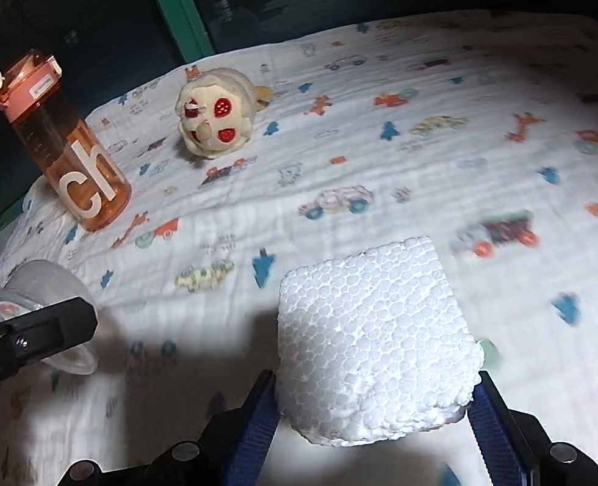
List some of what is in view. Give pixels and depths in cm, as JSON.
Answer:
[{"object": "white foam block", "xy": [378, 340], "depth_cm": 10.5}]

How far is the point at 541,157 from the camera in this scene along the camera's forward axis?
0.235 metres

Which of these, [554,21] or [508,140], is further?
[554,21]

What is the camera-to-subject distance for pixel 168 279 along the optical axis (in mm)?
283

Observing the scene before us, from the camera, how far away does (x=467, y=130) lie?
28.4 cm

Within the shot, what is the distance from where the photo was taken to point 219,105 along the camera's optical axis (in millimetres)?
341

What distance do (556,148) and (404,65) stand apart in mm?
235

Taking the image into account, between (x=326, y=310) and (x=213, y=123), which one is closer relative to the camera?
(x=326, y=310)

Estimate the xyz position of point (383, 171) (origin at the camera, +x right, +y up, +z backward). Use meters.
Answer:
(0.063, 0.056, -0.280)

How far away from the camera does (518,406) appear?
0.451 feet

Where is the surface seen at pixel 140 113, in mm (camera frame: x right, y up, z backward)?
(-253, 202, -525)

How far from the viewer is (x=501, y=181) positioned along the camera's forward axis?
0.232 meters

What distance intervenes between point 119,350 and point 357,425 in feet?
0.736

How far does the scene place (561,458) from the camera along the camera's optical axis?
0.175ft

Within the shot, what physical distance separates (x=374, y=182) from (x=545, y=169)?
0.129m

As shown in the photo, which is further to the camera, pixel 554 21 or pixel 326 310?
pixel 554 21

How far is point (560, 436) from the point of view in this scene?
119mm

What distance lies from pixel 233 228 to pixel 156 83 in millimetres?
349
